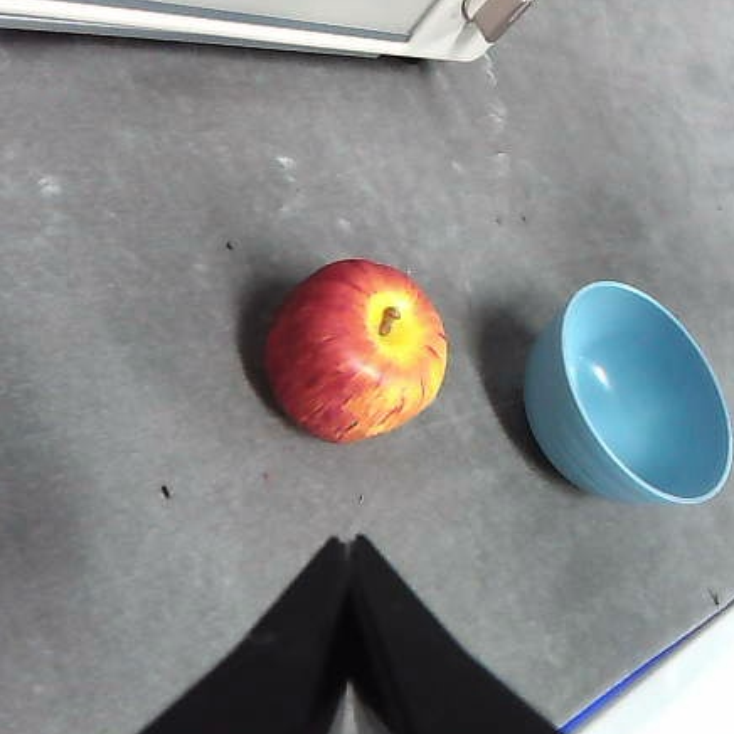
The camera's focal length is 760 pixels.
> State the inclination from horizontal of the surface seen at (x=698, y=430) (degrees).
approx. 76°
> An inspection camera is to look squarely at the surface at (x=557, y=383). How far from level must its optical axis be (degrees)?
approx. 16°
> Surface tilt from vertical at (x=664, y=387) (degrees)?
approx. 10°
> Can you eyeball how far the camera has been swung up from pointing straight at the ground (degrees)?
approx. 42°
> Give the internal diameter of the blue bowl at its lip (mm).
approx. 118 millimetres
